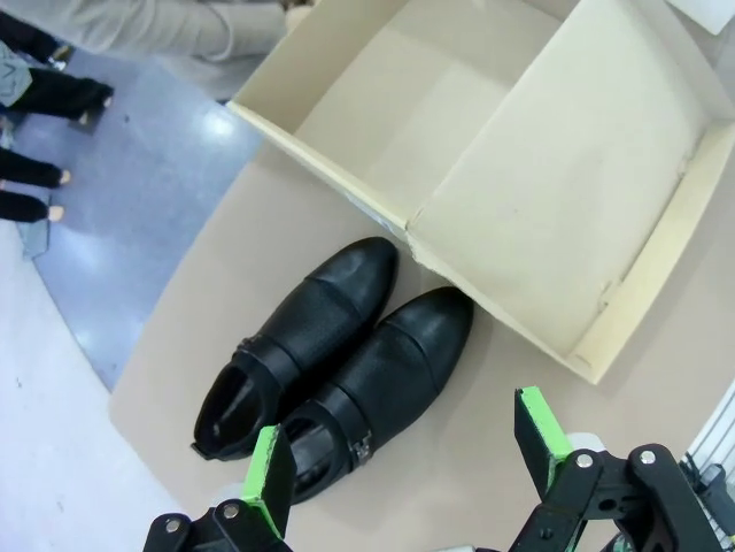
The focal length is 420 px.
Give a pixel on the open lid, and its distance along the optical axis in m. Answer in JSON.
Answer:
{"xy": [573, 196], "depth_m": 0.320}

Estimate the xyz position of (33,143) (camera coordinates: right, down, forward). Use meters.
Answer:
(-2.344, -0.976, 2.098)

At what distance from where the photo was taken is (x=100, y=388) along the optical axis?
174.9 cm

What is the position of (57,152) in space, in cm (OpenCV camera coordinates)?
(-194.8, -81.6, 198.6)

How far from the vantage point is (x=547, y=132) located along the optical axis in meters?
0.298

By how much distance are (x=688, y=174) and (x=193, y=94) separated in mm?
1919

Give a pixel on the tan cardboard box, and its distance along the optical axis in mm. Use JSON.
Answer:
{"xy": [425, 127], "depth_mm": 422}

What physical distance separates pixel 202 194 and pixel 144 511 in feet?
5.100

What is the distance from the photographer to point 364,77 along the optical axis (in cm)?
44.1

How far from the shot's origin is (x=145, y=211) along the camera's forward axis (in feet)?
5.573

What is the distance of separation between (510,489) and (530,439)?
12.89 inches

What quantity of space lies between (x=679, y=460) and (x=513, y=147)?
372mm

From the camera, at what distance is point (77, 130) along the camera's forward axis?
1.937 meters

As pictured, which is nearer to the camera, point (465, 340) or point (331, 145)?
point (465, 340)

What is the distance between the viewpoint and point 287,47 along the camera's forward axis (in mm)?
349

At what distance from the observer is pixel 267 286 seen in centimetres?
45.8

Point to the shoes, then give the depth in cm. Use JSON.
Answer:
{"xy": [333, 368], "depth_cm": 37.8}

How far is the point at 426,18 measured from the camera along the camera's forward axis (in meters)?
0.429

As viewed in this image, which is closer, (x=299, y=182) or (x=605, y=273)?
(x=605, y=273)

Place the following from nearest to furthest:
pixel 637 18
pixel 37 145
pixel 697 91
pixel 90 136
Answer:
1. pixel 637 18
2. pixel 697 91
3. pixel 90 136
4. pixel 37 145
